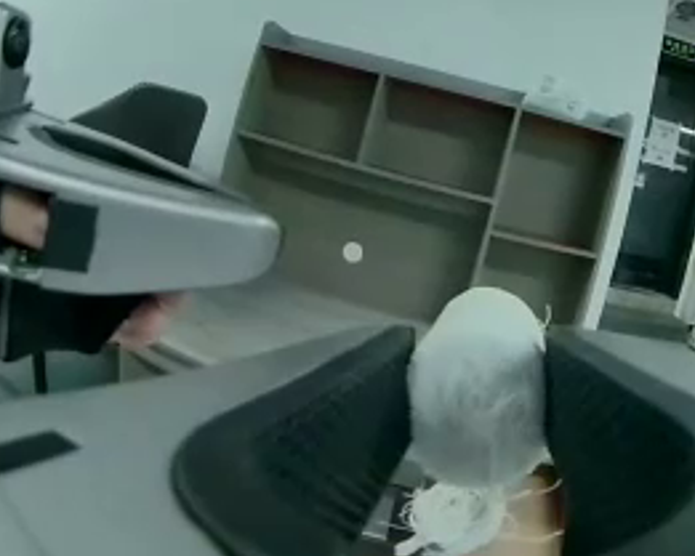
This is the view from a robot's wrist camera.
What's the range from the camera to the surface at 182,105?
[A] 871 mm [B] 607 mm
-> [A] 871 mm
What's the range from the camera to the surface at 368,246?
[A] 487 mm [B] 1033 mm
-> [B] 1033 mm
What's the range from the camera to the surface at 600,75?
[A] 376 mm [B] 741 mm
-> [B] 741 mm
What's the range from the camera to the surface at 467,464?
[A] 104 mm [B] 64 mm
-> [A] 104 mm
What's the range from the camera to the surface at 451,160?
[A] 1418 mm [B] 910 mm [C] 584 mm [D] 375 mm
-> [B] 910 mm
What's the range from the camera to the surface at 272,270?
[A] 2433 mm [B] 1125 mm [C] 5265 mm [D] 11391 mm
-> [B] 1125 mm
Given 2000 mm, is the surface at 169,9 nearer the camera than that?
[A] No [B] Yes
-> [B] Yes
